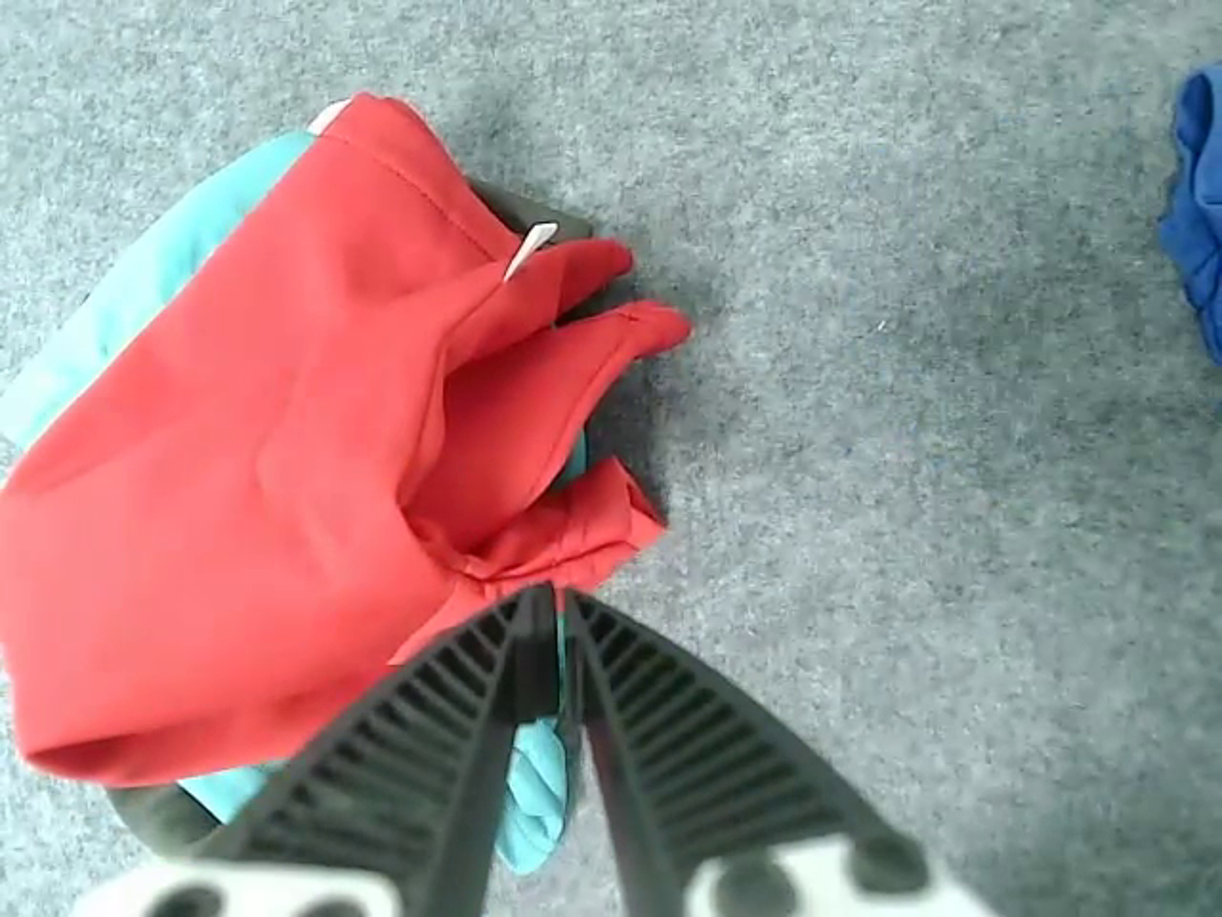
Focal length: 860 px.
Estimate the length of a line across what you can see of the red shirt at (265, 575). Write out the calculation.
Real size ~ 17.8 cm
Endpoints: (79, 778), (573, 241)
Size in the image = sqrt((573 - 79)**2 + (778 - 241)**2) = 730 px
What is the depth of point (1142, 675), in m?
0.25
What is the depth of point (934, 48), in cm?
27.9
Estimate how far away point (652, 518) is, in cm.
28.5
